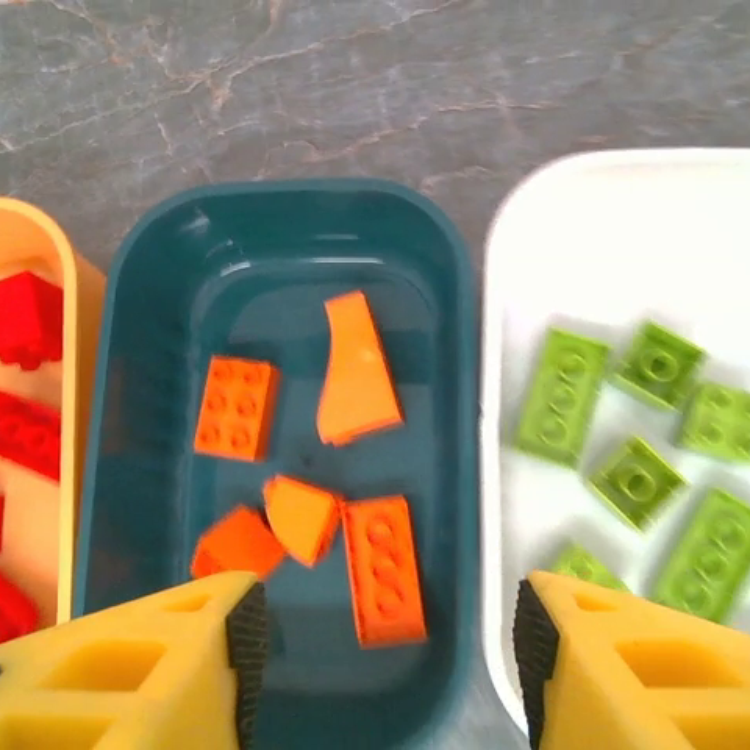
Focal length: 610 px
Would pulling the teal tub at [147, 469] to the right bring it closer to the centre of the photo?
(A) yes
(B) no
(A)
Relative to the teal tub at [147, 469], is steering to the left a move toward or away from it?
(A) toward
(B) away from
(A)
